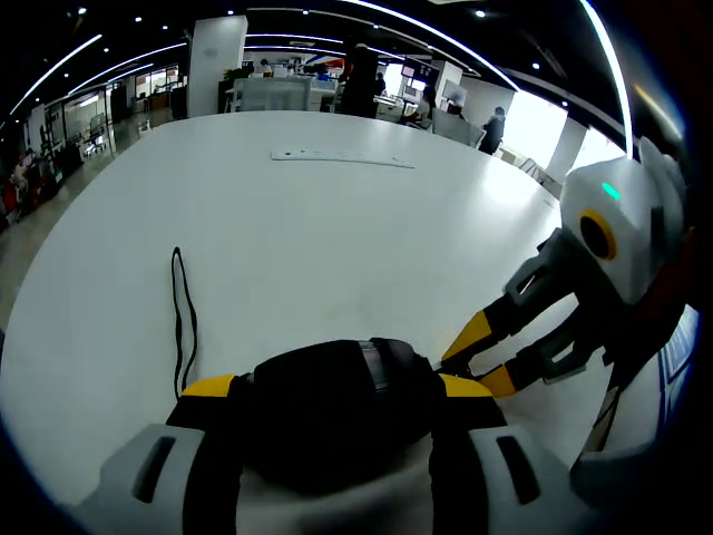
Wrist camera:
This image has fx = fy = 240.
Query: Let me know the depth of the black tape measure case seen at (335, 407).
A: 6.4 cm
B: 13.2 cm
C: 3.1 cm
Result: A: 6.4 cm
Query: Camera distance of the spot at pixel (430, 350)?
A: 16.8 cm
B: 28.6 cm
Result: A: 16.8 cm
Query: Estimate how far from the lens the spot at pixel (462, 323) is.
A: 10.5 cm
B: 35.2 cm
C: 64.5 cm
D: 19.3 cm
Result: D: 19.3 cm
